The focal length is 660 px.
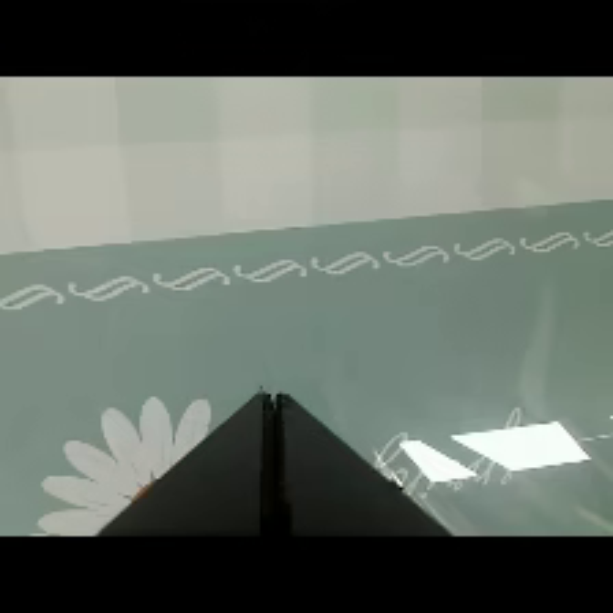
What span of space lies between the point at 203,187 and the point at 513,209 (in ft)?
0.483

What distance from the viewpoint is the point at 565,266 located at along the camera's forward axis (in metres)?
0.328

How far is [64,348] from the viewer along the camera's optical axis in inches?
11.05

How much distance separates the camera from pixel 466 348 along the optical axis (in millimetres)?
328

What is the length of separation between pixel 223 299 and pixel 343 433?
0.093m

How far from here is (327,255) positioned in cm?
29.7

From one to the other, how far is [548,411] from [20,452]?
0.264 m

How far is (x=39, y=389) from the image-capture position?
0.926 ft

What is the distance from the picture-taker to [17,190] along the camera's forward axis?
25.8 centimetres

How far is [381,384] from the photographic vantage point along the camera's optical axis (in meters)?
0.322

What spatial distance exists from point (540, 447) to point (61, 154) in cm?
28.1

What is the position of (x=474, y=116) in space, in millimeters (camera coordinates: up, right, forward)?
(90, 85, 295)

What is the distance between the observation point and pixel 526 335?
0.334 metres

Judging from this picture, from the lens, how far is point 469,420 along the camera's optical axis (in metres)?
0.340

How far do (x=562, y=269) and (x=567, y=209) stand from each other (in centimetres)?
3.0

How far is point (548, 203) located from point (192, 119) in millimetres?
173

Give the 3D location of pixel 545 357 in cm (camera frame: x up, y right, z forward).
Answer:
(-2.1, 13.5, 34.1)

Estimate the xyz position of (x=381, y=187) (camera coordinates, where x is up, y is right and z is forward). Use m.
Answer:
(0.058, 0.043, 0.294)
